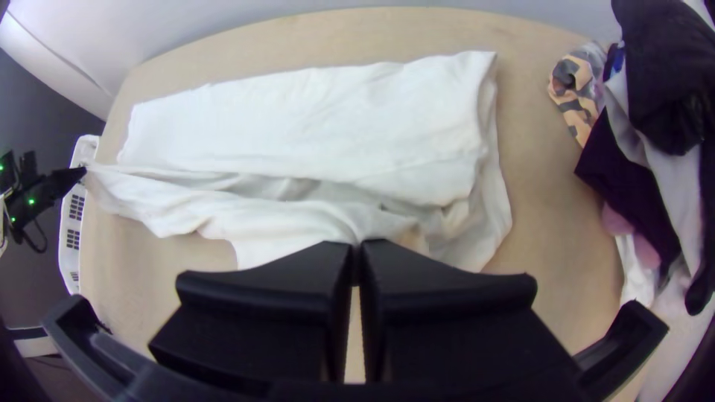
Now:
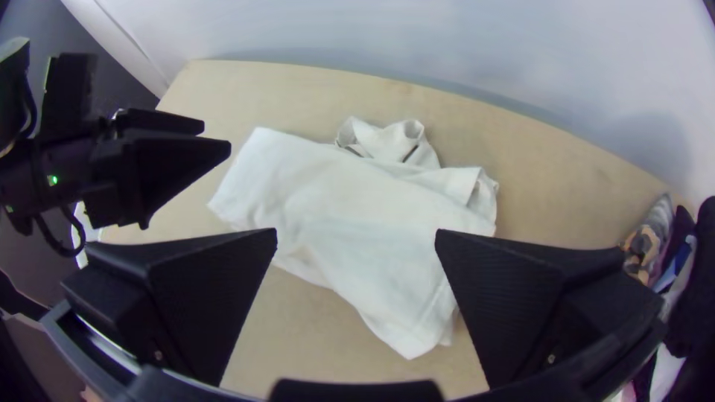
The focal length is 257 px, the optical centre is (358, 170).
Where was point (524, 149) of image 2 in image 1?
[403, 28]
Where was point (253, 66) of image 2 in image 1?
[178, 50]
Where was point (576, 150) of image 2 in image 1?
[463, 20]
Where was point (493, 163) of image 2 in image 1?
[372, 45]
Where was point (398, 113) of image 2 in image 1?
[286, 37]
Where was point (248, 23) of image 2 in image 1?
[168, 15]
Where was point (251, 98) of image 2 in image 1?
[177, 73]
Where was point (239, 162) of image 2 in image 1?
[168, 117]
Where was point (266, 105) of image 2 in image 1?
[188, 72]
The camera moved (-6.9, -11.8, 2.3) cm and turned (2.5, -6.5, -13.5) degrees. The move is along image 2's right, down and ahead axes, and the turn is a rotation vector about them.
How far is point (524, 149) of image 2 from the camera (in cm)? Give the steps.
Same point in image 1: (403, 28)
Lens distortion: too large to triangulate
Depth ~ 25.5 cm
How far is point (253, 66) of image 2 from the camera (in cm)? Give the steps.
Same point in image 1: (178, 50)
Lens distortion: too large to triangulate
Depth ~ 42.5 cm
